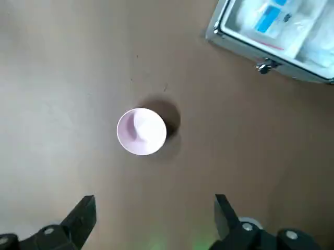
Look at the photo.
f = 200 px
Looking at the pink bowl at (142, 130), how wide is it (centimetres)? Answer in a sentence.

Width-wise, the pink bowl at (142, 130) comes in at 12.2 cm.

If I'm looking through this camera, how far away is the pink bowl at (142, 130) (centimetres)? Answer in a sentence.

Seen from the camera, the pink bowl at (142, 130) lies at a depth of 52.5 cm.

